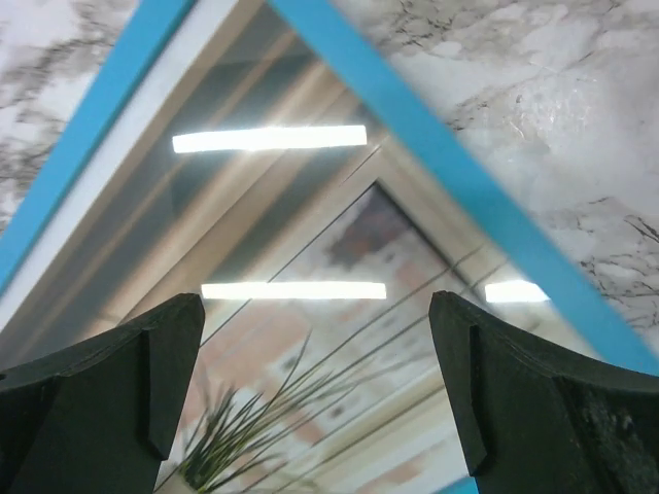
Query: Need depth of the spot at pixel (422, 186) from the camera. Answer in millimeters. No need to be exact. Number only.
Result: 215
Query: Need depth of the spot at pixel (149, 435) from the camera. Answer in millimeters. No need to be exact. Number only.
Result: 105
Query: Need depth of the spot at pixel (128, 36) from the camera. Answer in millimeters. No need to be exact. Number only.
Result: 230
Query: Need depth of the spot at pixel (82, 256) from the camera. Answer in millimeters. No need to be exact. Number only.
Result: 279
